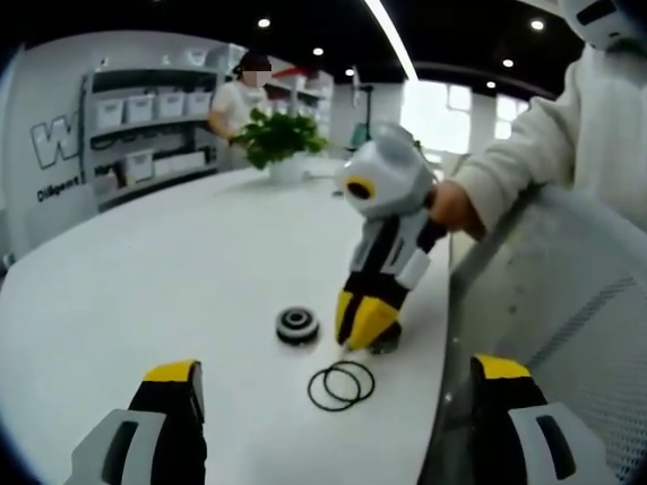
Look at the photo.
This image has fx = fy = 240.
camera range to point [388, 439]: 5.1 in
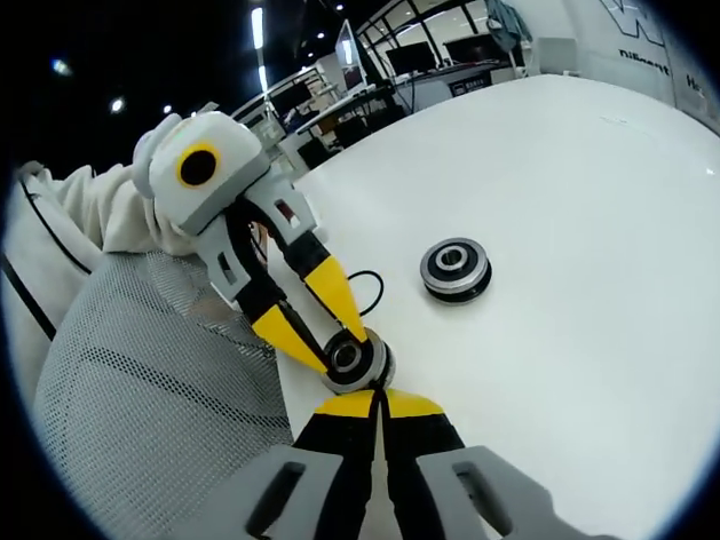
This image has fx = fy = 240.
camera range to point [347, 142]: 120.7 in
